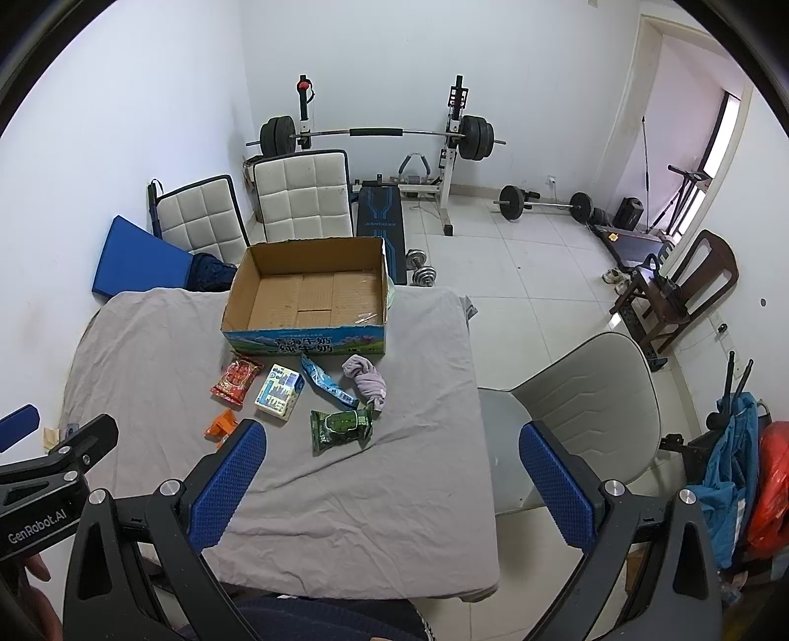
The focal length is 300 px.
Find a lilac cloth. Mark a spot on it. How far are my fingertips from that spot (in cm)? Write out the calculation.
Where the fingertips would meet: at (396, 414), depth: about 12.9 cm
Lilac cloth: at (367, 377), depth: about 48.6 cm
Forward = object depth - fingertip depth = 48.6 - 12.9 = 35.7 cm
Right of the fingertips: about -4.3 cm
Down from the fingertips: about 4.0 cm
Straight-line distance = sqrt(forward^2 + right^2 + down^2) = sqrt(35.7^2 + (-4.3)^2 + 4.0^2) = 36.2 cm
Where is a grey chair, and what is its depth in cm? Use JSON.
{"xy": [582, 409], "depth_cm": 55.5}
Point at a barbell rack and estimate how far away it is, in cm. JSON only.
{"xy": [376, 131], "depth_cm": 141.5}
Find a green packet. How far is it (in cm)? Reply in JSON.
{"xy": [341, 425], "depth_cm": 43.5}
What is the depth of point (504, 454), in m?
0.66
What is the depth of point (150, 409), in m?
0.43
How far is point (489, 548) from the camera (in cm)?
35.6
